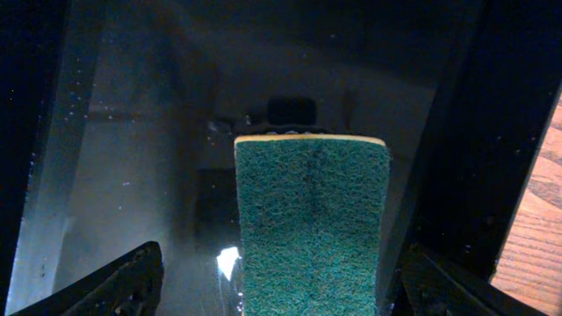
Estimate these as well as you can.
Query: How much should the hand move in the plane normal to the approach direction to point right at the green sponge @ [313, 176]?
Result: 1.1 cm to the right / 2.5 cm up.
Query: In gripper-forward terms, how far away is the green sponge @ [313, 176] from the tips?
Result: 1.1 cm.
